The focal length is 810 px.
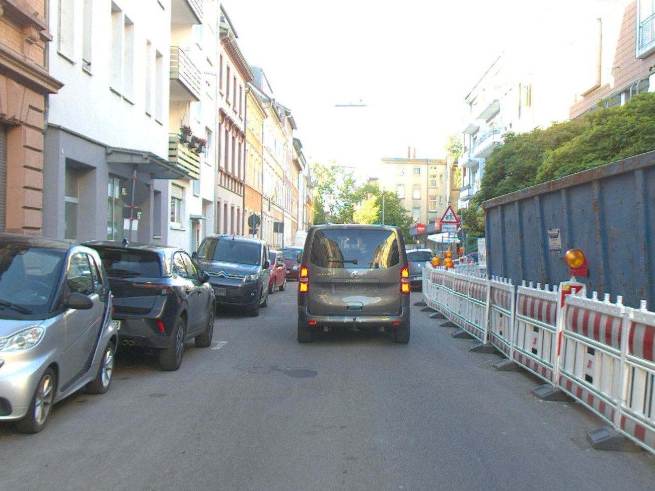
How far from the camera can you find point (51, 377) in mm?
7205

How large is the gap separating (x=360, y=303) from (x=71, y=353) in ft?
18.4

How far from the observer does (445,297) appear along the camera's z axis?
19103mm

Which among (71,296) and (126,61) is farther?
(126,61)

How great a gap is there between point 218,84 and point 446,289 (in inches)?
819

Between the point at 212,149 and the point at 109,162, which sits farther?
the point at 212,149

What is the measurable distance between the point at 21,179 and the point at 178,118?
55.8ft

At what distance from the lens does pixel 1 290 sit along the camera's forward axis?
28.0ft

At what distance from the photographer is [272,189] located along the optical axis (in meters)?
66.5

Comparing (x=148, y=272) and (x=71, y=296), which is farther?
(x=148, y=272)

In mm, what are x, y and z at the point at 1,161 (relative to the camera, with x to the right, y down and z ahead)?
(-5428, -1344, 14054)

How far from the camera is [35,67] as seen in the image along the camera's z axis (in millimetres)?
14046

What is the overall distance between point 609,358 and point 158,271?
18.7 ft

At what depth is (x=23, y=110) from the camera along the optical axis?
46.2 feet

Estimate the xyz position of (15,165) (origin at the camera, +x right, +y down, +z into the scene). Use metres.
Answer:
(-5.28, -1.30, 14.27)

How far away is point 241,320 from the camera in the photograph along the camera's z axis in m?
18.3

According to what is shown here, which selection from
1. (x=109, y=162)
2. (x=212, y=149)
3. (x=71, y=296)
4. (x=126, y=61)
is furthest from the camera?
(x=212, y=149)

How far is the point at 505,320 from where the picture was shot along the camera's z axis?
11693 mm

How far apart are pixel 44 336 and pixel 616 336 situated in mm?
4866

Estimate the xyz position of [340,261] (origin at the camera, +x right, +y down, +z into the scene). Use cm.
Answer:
(20, 24, 1246)

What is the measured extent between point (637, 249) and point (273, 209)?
59.9 m

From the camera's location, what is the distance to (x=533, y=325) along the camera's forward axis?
33.3 feet

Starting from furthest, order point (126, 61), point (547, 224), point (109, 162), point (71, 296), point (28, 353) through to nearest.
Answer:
point (126, 61) → point (109, 162) → point (547, 224) → point (71, 296) → point (28, 353)
